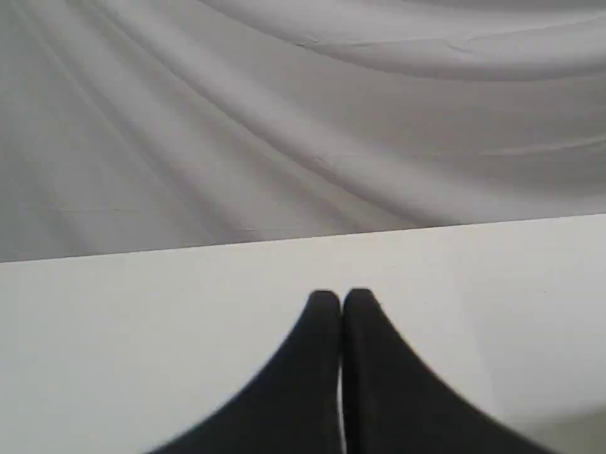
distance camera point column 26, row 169 128 cm.
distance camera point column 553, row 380 43 cm.
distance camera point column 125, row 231 133 cm.
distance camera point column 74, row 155 126 cm.
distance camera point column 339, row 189 128 cm.
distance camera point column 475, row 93 115 cm.
